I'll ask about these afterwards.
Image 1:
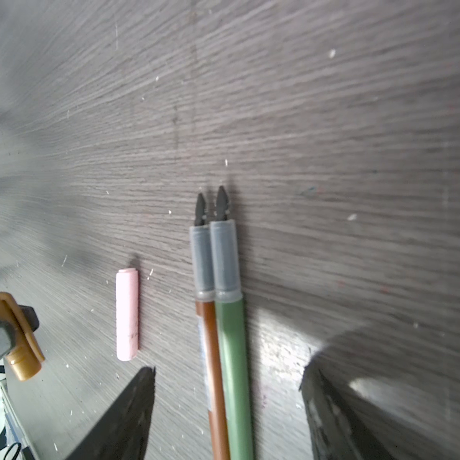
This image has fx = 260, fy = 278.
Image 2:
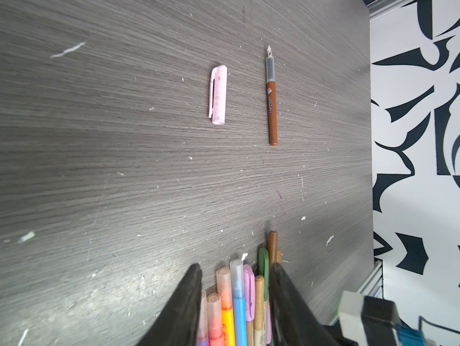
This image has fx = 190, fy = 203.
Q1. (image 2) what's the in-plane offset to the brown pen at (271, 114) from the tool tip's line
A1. Adjust 0.054 metres right and 0.028 metres up.

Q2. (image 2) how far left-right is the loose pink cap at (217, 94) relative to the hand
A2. That's 0.014 metres left.

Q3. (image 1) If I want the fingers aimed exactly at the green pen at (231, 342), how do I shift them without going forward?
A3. Slide 0.001 metres right and 0.003 metres up.

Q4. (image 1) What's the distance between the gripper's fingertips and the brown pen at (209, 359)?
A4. Something like 0.019 metres.

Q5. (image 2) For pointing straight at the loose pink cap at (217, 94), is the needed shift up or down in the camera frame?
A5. The gripper should go up.

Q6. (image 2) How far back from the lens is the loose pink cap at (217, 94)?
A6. 0.201 metres.

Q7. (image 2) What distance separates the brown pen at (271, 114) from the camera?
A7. The brown pen at (271, 114) sits about 0.261 metres away.

